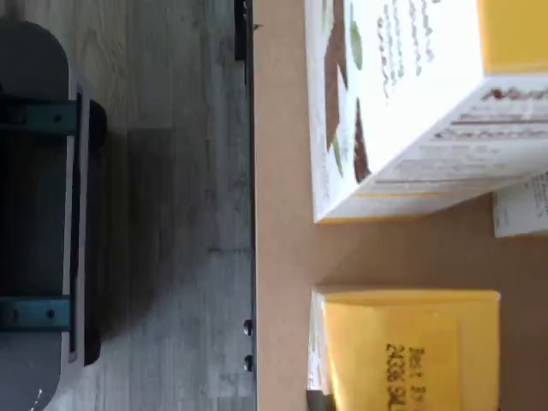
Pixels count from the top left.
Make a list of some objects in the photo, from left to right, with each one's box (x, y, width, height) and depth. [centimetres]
- white and yellow box: [306, 0, 242, 223]; 9.6 cm
- white and yellow box: [493, 171, 55, 66]; 24.2 cm

